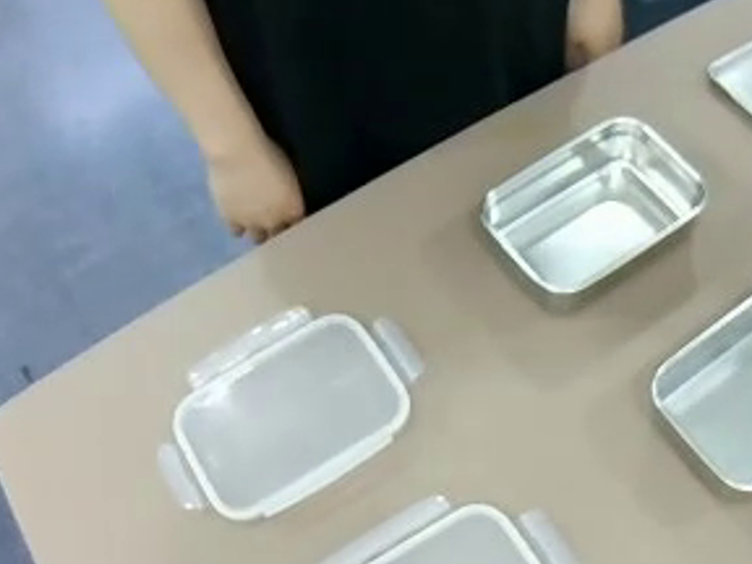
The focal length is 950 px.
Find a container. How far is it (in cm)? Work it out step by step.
Pixel: (288, 406)
Opposite edges: (168, 480), (406, 338)
Size in pixels = √((406 - 168)² + (480 - 338)²) = 277 px
Real size ≈ 23.6 cm
Distance from the camera = focal length · real size / size in pixels = 950 · 23.6 / 277 = 80.9 cm
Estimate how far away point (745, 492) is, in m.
0.739
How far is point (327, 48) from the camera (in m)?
0.809
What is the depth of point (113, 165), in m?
2.095
